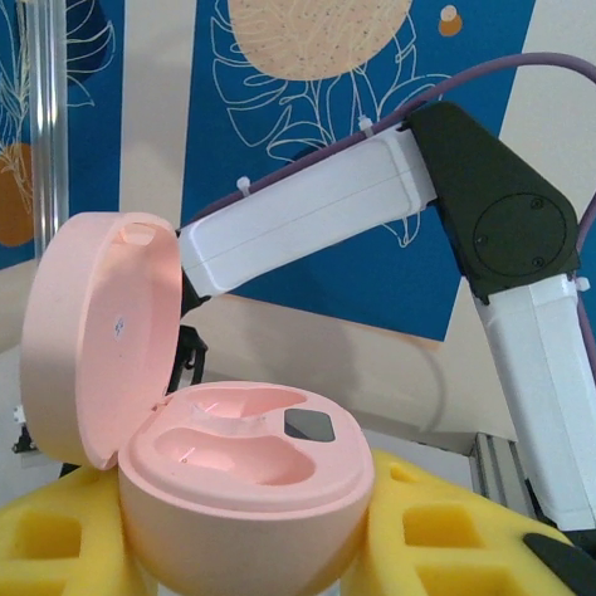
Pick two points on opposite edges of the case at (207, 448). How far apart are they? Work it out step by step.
True size ≈ 5.8 cm
Endpoints: (38, 270), (333, 581)
Apparent size = √((333 − 38)² + (581 − 270)²) = 429 px
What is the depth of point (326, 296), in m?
0.733
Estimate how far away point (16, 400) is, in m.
0.668
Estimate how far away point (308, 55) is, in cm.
65.2
